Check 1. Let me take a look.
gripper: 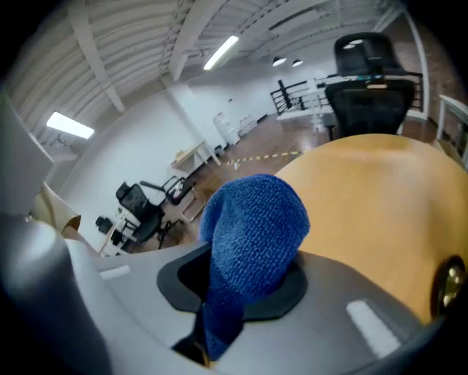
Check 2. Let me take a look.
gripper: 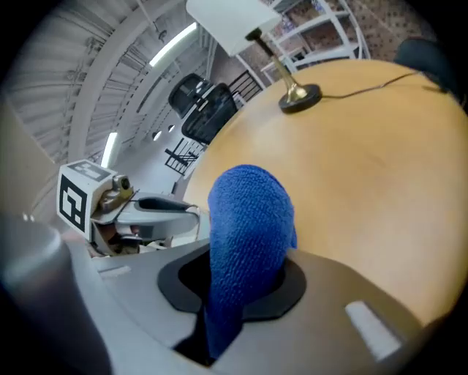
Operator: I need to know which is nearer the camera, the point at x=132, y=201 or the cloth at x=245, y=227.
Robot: The cloth at x=245, y=227.
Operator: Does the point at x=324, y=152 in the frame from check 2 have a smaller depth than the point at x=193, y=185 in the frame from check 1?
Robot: Yes.
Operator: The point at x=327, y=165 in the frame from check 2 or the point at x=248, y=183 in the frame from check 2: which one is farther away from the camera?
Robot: The point at x=327, y=165 in the frame from check 2.
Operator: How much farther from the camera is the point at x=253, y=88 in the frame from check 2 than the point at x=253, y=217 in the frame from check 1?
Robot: 2.45 m.
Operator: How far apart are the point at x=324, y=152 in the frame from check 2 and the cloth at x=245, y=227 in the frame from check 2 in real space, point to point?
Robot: About 0.17 m.
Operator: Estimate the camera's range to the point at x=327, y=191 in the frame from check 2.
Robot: About 0.12 m.
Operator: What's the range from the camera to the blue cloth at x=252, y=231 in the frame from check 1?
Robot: About 0.07 m.
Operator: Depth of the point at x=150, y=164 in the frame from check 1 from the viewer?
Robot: About 2.64 m.
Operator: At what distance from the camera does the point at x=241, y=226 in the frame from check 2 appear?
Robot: About 0.06 m.
